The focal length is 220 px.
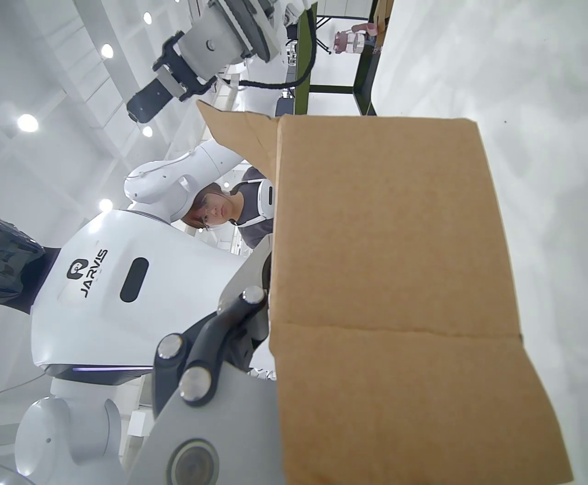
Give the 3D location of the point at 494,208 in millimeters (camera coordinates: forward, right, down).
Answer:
(67, 69, -7)

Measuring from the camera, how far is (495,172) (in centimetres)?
20.4

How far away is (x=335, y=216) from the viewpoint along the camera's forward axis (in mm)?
71

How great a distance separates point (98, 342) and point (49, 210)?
4.833m

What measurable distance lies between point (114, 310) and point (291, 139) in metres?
0.359

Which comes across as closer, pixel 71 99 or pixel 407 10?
pixel 407 10

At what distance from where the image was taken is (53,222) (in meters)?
3.411

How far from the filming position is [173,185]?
0.500 metres

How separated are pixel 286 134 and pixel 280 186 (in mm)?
23

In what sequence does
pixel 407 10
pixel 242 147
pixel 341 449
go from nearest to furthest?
pixel 341 449 → pixel 242 147 → pixel 407 10

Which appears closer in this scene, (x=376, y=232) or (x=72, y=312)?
(x=376, y=232)

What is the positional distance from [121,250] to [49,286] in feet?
0.380

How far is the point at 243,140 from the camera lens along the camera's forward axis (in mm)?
118

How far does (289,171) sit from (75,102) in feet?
18.507

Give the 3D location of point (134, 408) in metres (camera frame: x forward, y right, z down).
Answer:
(3.811, -2.881, 3.386)

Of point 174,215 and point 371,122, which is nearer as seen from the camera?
point 371,122

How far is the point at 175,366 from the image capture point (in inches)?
2.53

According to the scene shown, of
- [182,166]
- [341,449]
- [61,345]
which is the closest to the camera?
[341,449]

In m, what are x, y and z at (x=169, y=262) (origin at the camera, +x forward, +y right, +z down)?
(0.365, -0.199, 0.055)

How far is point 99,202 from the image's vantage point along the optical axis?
3986mm

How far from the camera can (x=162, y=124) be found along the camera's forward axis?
5.166 m

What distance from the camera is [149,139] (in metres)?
4.936

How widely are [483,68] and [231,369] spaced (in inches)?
13.56
